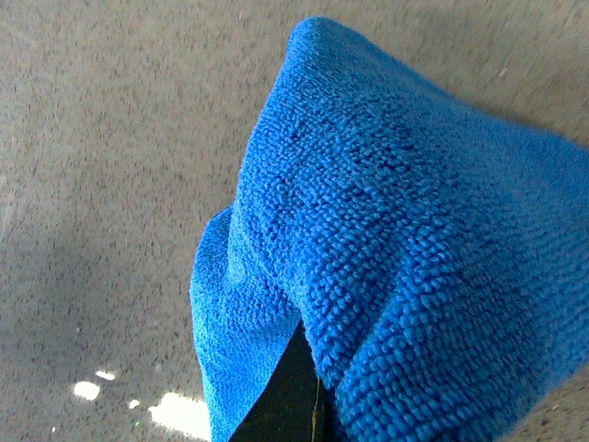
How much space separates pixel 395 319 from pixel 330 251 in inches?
0.63

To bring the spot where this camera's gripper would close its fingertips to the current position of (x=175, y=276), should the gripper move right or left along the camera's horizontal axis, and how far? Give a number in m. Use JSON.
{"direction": "left", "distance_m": 0.093}

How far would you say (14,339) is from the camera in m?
0.303

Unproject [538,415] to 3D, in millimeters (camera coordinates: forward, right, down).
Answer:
(190, 128, 100)

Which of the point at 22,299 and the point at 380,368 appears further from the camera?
the point at 22,299

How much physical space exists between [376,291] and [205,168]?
0.219 m

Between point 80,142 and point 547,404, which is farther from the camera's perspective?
point 80,142

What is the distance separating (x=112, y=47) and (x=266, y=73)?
14.2 centimetres

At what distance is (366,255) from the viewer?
0.213 ft

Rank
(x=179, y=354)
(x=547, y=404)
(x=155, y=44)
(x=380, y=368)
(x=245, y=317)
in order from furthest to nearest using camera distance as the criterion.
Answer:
(x=155, y=44)
(x=179, y=354)
(x=547, y=404)
(x=245, y=317)
(x=380, y=368)

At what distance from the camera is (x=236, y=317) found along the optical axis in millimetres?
118

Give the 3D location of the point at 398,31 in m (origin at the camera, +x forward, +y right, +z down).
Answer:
(0.230, 0.065, -0.122)

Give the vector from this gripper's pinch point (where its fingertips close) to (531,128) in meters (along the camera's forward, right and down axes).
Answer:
(0.096, 0.120, -0.075)

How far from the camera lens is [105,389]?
0.271m

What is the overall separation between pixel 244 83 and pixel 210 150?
53 mm

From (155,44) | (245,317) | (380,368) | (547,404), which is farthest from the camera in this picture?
(155,44)

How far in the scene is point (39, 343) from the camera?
29.4cm

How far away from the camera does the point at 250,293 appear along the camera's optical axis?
105mm

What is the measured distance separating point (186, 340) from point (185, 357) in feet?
0.039

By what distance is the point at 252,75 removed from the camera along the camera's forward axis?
25.7 centimetres

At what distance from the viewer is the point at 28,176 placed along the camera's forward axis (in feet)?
1.027

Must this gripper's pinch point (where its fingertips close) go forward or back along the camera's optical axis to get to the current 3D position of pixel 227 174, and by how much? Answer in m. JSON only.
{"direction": "forward", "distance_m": 0.155}

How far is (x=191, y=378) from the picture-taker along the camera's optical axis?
0.251 m

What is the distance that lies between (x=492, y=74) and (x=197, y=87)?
0.644ft

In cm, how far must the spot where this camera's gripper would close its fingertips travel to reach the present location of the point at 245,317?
2.7

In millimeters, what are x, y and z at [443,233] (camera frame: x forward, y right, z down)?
(65, 27, 1)
